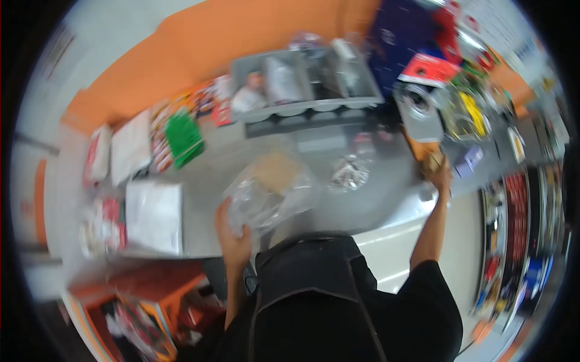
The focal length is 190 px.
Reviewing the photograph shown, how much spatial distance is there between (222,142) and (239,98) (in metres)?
0.562

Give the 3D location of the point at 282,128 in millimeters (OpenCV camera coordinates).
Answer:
(-40, -210, 676)

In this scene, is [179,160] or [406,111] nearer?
[406,111]

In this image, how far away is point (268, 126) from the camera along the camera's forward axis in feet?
2.199

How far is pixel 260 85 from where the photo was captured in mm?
561

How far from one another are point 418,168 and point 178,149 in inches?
35.73

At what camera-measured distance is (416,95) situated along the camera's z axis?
20.09 inches

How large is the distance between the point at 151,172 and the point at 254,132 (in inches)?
18.22

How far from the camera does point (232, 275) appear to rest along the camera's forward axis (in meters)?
0.331

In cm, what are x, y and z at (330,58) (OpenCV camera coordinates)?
(13.3, -45.3, 54.5)

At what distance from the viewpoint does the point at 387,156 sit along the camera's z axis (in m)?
0.703

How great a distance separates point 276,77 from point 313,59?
6.04 inches

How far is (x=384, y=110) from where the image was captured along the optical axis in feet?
2.009

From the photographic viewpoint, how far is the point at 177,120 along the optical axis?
0.587 m

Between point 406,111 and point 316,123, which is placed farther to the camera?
point 316,123

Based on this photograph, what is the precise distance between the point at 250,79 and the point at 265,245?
2.188 feet

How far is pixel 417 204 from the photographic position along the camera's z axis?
590 millimetres

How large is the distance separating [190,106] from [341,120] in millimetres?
594

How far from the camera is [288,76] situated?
55.5 centimetres

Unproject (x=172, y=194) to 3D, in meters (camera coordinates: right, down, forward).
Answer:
(-0.415, 0.036, 0.540)
